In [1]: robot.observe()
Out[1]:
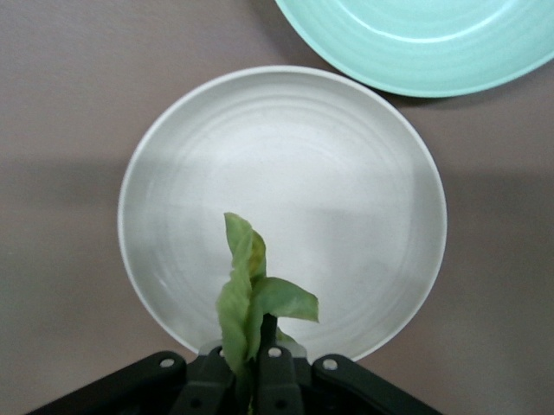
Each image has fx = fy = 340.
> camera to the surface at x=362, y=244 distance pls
About 22.4 centimeters.
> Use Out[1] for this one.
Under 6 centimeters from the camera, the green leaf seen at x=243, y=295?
No.
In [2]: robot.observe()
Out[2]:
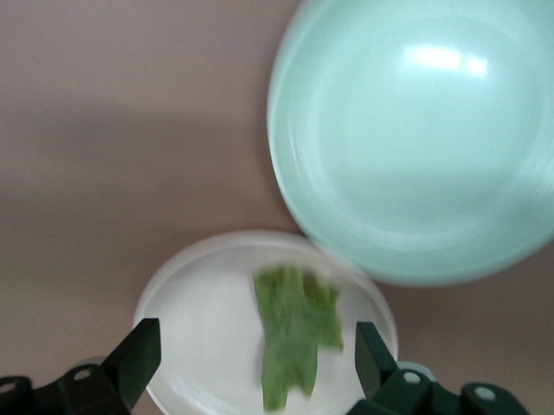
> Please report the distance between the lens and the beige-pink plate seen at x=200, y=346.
About 27.5 centimeters.
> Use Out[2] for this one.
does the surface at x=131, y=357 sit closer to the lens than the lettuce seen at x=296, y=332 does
Yes.
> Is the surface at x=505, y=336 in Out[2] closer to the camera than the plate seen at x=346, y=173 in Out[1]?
No.
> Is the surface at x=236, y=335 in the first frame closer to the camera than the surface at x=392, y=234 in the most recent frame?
Yes.
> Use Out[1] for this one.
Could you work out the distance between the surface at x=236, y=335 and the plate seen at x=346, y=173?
About 13.0 centimeters.
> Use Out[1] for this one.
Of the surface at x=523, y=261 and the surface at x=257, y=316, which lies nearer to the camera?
The surface at x=257, y=316.
